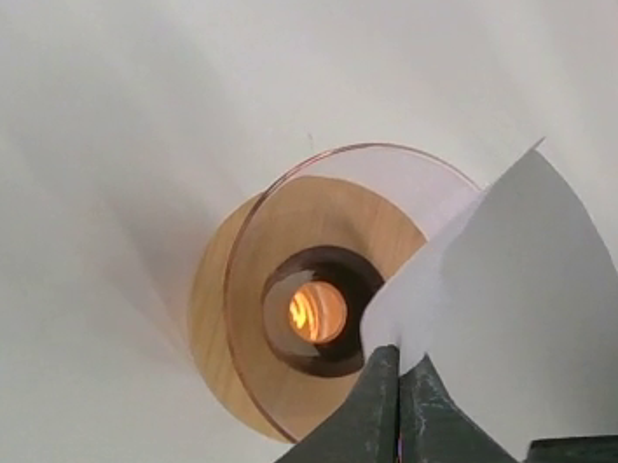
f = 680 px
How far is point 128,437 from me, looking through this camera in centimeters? 40.5
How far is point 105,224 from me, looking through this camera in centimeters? 42.2
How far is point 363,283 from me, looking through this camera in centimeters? 32.4
